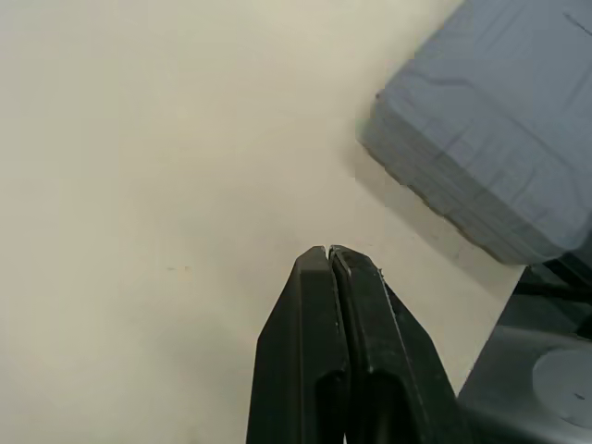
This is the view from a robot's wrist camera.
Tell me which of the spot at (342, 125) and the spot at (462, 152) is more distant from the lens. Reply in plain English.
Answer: Farther: the spot at (342, 125)
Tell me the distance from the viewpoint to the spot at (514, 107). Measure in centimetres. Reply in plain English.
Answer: 17.9 centimetres or so.
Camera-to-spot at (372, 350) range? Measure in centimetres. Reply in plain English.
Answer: That's 5.8 centimetres.
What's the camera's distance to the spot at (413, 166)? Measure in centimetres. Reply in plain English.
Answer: Approximately 18.0 centimetres.
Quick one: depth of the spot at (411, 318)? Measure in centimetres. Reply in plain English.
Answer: That's 6.8 centimetres.
